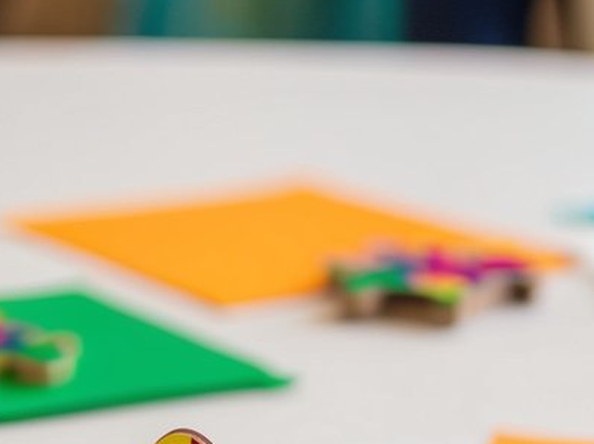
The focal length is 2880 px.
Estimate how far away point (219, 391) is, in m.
0.705
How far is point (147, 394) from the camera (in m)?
0.697
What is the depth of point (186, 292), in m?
0.780
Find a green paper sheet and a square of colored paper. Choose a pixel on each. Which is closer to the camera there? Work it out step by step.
Green paper sheet: pixel (96, 376), depth: about 70.6 cm
Square of colored paper: pixel (260, 241), depth: about 81.9 cm
Compare the depths: 70.6 < 81.9
Answer: green paper sheet
